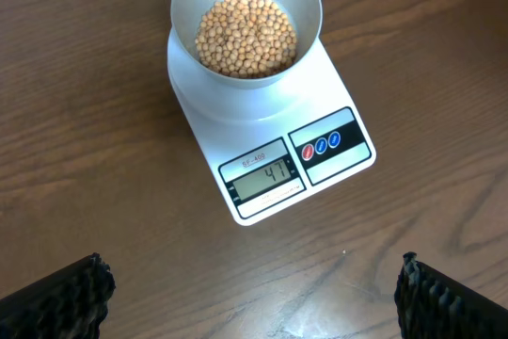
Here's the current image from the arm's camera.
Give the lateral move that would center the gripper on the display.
14 millimetres right.

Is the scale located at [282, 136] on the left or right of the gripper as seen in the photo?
Right.

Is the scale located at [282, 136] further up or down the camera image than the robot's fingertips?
Up.

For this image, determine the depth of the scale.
289 millimetres.

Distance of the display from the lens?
288 millimetres.

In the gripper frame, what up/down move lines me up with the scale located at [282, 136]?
26 millimetres down.

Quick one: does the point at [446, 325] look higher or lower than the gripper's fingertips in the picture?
Lower.

